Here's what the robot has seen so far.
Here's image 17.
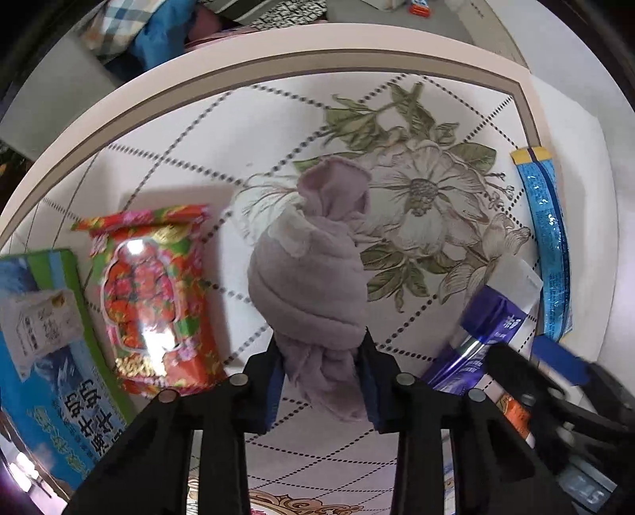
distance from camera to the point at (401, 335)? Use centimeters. 11.4
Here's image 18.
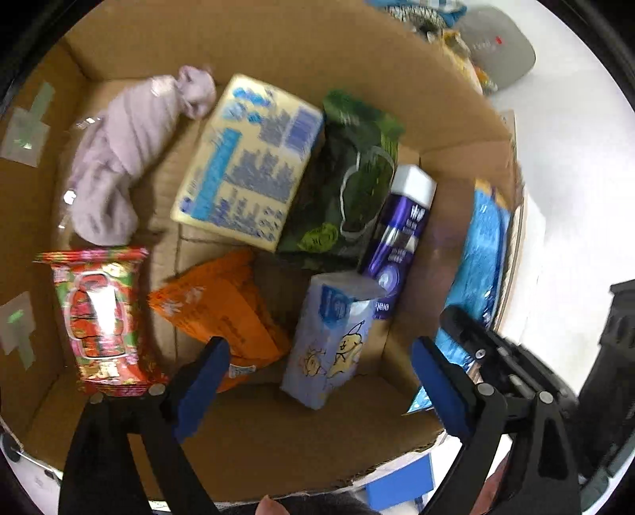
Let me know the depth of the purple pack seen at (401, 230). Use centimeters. 19.5
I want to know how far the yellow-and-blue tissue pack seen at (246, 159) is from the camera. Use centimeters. 11.5
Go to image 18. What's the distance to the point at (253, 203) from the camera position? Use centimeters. 12.3
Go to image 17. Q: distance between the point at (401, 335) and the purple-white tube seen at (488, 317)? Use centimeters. 5.4
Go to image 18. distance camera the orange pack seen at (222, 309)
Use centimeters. 13.1
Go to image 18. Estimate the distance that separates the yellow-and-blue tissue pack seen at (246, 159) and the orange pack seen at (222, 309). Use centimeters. 8.5
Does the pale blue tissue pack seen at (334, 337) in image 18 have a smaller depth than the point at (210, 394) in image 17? No.
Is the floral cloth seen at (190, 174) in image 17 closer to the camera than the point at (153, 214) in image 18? Yes.
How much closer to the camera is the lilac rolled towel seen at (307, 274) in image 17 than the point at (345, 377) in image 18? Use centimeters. 10.9
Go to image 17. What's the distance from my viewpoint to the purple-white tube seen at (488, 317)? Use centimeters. 11.0
